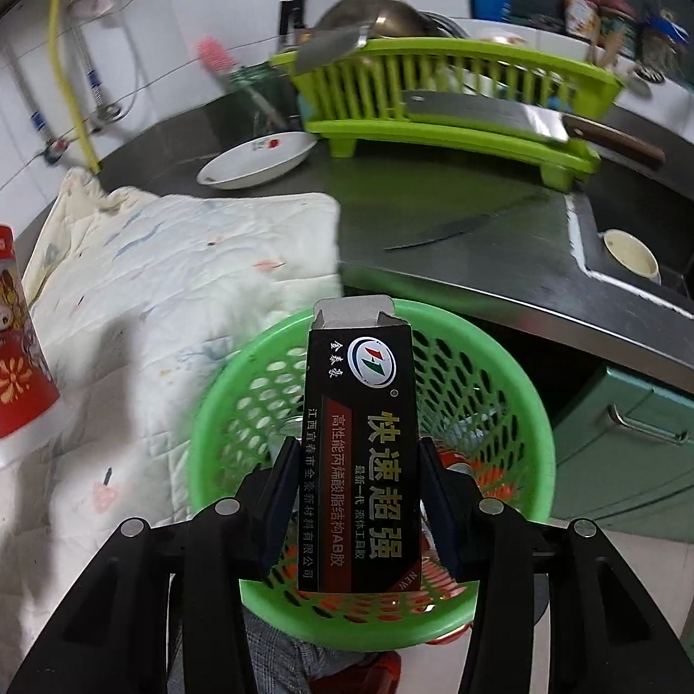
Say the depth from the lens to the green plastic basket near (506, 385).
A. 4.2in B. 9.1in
B
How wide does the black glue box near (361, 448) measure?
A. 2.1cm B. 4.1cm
B
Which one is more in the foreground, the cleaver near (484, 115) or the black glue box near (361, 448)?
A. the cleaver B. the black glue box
B
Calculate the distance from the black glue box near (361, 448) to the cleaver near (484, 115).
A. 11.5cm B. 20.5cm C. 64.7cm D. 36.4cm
D
